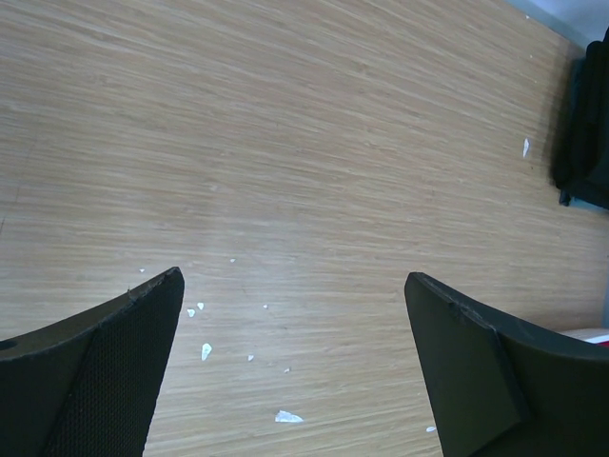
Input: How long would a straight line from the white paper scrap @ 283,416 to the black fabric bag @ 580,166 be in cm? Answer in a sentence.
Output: In the real scene, the white paper scrap @ 283,416 and the black fabric bag @ 580,166 are separated by 52.7 cm, point to point.
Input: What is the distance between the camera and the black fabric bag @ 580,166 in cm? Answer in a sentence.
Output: Measured from the camera, the black fabric bag @ 580,166 is 52.9 cm away.
